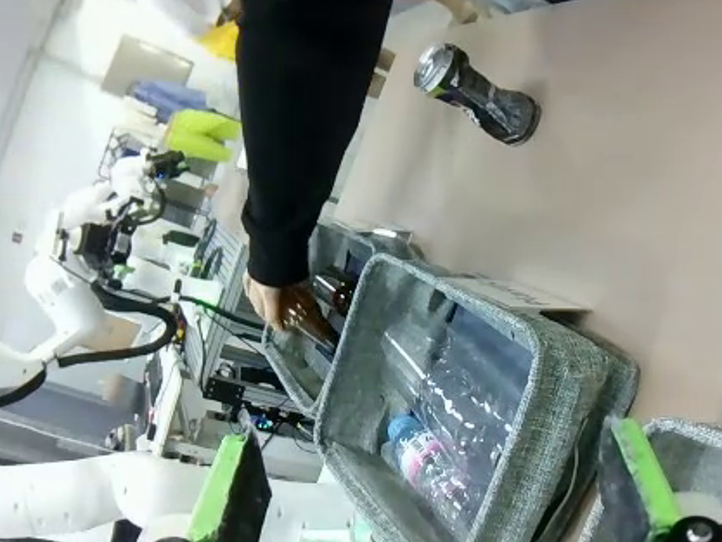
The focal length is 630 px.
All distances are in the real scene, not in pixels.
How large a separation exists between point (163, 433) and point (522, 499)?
2111 mm

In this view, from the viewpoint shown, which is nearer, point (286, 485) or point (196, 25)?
point (286, 485)

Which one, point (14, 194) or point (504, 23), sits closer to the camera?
point (504, 23)

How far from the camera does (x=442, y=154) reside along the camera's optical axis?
80.2cm

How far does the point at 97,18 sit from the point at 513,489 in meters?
5.494

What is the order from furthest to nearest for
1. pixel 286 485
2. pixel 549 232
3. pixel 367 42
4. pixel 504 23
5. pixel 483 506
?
pixel 286 485
pixel 504 23
pixel 367 42
pixel 549 232
pixel 483 506

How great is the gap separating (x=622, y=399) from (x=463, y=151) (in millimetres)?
417

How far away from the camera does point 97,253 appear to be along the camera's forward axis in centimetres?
97.4

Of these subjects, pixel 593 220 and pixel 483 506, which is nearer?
pixel 483 506

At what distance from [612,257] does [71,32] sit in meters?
5.377

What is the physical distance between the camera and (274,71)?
615mm

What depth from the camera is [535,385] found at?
38.7 centimetres

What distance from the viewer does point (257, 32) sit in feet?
1.991

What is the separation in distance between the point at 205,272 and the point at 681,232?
97.91 inches

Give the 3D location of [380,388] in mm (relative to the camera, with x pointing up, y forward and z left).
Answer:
(-126, 668, -20)

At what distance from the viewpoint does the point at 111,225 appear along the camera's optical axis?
37.99 inches

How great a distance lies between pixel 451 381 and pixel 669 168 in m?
0.295

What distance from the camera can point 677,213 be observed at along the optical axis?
17.04 inches

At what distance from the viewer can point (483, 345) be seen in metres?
0.589

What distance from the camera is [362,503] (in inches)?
21.70

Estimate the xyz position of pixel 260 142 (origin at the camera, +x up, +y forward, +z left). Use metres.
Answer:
(0.139, 0.669, 0.110)

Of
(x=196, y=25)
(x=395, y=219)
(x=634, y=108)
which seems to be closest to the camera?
(x=634, y=108)

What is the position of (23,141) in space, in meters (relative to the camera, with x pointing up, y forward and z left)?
(1.062, 4.631, 2.811)
